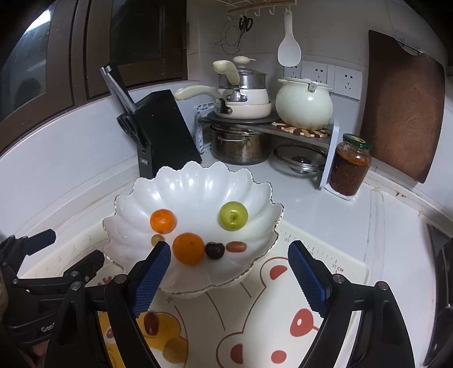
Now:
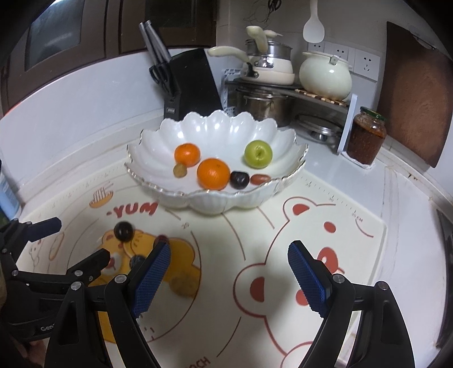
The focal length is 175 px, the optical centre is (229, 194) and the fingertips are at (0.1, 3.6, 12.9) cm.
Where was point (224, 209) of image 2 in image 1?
[202, 288]
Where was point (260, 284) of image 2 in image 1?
[239, 349]
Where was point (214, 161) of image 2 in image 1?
[188, 238]
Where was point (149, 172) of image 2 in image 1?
[128, 245]
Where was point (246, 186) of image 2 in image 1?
[222, 256]
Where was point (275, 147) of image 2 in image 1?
[250, 204]
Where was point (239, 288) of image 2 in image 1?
[221, 354]
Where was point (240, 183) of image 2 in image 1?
[216, 254]
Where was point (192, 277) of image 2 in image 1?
[181, 346]
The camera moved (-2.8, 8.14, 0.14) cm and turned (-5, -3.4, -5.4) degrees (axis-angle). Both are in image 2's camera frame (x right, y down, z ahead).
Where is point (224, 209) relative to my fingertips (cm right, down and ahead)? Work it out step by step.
Match in image 1: (202, 288)
Lens distortion: too large to triangulate
Estimated depth ≈ 19.8 cm
Right of the camera = (x − centre x) × depth / focal length = (224 − 229) × 19.8 / 175 = -0.6 cm
Down from the camera = (y − centre y) × depth / focal length = (209 − 194) × 19.8 / 175 = 1.7 cm
Offset = (right, down, depth) − fingertips = (-0.6, 1.7, 19.8) − (0.1, 3.6, 12.9) = (-0.7, -1.9, 6.9) cm
Is that point where the fingertips would close? no
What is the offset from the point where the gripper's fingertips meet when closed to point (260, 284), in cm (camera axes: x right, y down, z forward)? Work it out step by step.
Match in image 1: (239, 349)
Lens distortion: too large to triangulate
Estimated depth ≈ 16.3 cm
Right of the camera ≈ 3.3 cm
Down from the camera ≈ 9.3 cm
Offset = (right, down, depth) − fingertips = (3.3, 9.3, 16.3) − (0.1, 3.6, 12.9) = (3.2, 5.7, 3.4) cm
Is that point where the fingertips would close? no
